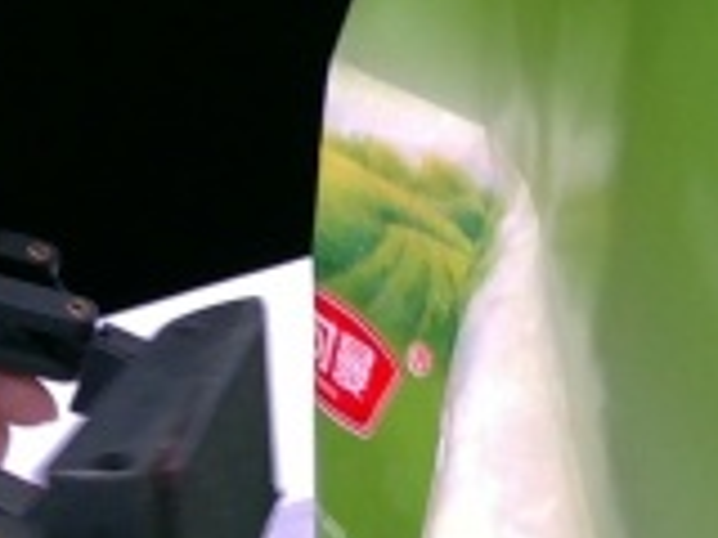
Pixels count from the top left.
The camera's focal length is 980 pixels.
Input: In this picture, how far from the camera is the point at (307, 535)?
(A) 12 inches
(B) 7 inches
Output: (A)
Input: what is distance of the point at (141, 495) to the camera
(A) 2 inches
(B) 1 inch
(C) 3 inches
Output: (C)
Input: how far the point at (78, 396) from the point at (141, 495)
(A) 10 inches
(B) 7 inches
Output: (B)
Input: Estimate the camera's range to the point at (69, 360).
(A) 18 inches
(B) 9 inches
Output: (B)
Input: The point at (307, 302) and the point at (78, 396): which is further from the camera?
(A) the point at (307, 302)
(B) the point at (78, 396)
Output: (A)
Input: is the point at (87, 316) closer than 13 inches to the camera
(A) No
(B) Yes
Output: (B)
